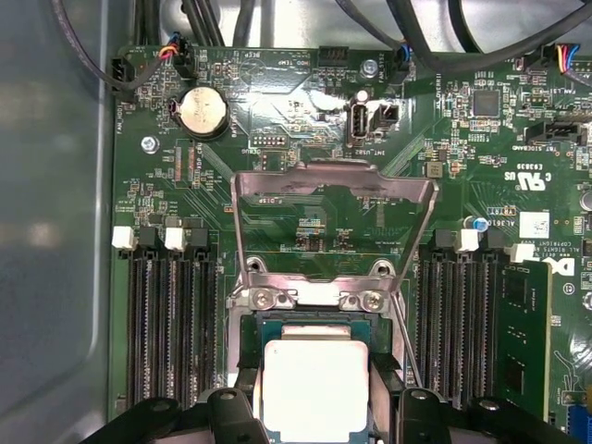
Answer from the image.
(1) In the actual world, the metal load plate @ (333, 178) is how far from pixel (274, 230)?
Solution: Approximately 1.4 inches
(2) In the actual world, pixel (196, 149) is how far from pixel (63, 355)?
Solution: Approximately 3.8 inches
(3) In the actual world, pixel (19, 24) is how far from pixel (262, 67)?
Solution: Approximately 3.4 inches
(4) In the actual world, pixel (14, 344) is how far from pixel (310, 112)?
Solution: Approximately 5.3 inches
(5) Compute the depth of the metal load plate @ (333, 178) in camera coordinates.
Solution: Approximately 6.3 inches
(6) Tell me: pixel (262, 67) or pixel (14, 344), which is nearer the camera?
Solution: Pixel (14, 344)
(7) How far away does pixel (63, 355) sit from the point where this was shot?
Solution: Approximately 5.2 inches
